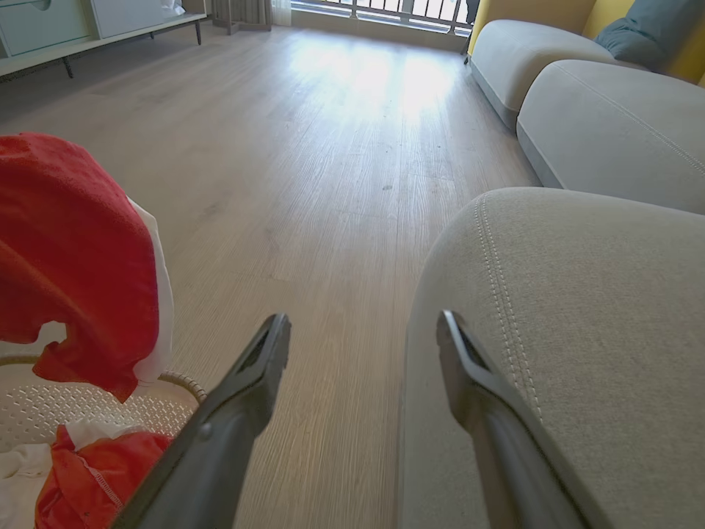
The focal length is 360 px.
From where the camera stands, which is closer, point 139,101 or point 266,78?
point 139,101

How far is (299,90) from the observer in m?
1.69

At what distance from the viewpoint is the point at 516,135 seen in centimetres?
150.1

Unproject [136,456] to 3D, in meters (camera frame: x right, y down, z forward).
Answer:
(-0.251, 0.223, 0.420)

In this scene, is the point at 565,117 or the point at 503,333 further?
the point at 565,117

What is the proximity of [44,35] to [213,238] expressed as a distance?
104.4 centimetres

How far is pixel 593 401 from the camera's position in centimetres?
20.0

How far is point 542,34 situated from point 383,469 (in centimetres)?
182.3

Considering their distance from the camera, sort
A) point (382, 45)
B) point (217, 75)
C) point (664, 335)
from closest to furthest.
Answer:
point (664, 335), point (217, 75), point (382, 45)

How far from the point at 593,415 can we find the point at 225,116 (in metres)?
1.47

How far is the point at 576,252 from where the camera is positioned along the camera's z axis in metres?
0.30

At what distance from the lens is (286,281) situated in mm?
745

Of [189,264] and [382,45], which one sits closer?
[189,264]

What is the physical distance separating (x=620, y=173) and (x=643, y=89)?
13.58 inches

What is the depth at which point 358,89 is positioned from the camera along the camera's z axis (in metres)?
1.78

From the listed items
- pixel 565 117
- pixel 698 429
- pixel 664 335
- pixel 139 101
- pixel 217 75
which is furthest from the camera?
pixel 217 75

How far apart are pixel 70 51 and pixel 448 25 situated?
8.559ft

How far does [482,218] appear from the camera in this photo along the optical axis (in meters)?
0.38

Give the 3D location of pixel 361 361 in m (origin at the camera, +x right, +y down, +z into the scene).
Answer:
(0.016, 0.165, 0.617)

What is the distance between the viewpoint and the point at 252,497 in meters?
0.44

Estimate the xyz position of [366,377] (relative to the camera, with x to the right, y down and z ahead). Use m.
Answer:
(0.023, 0.184, 0.596)

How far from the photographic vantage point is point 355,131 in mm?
1368

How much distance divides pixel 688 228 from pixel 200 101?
1582 millimetres
